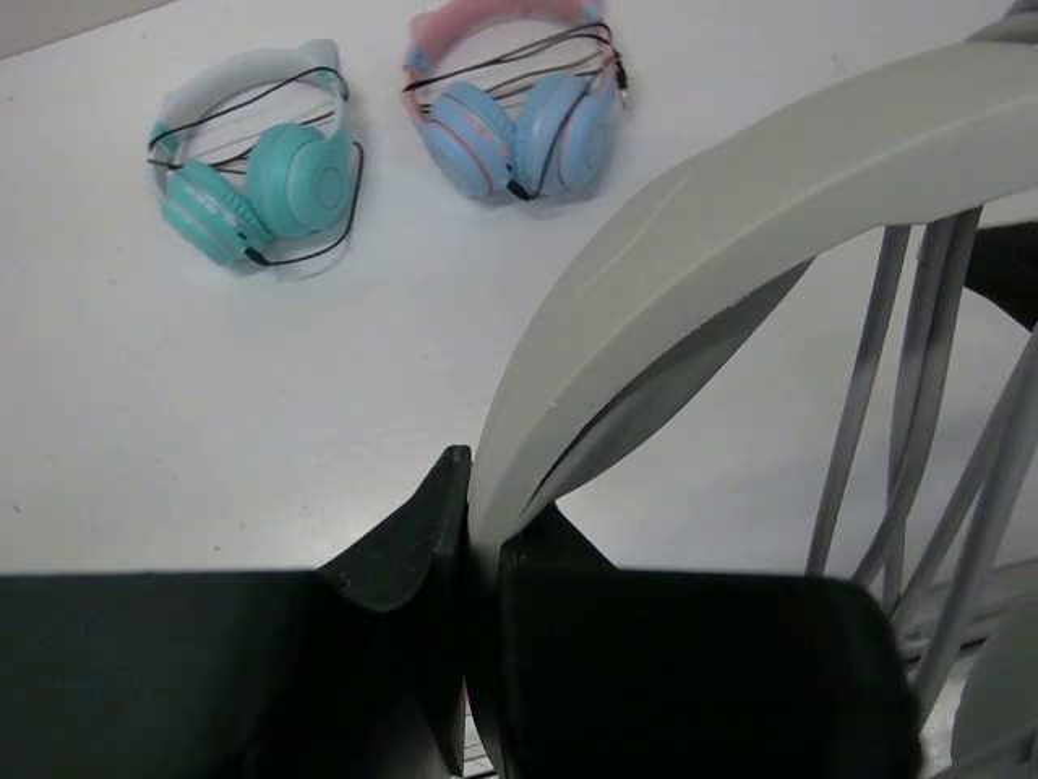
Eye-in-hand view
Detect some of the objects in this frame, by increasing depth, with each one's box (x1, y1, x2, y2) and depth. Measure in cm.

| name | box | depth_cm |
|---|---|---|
| pink and blue headphones | [404, 0, 626, 201] | 45.9 |
| teal headphones | [148, 41, 363, 266] | 47.8 |

